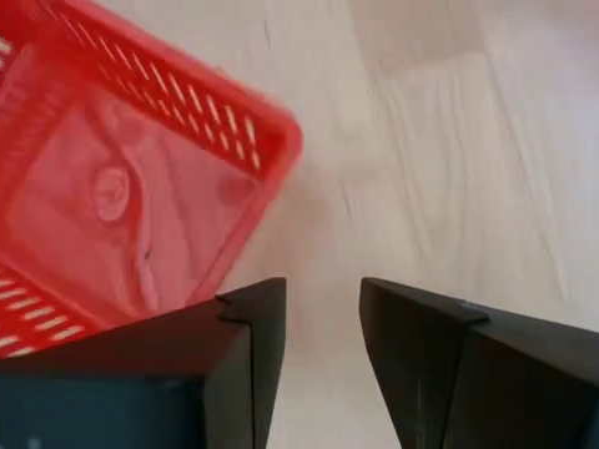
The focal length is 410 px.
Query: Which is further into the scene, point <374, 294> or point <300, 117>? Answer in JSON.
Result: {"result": "point <300, 117>"}
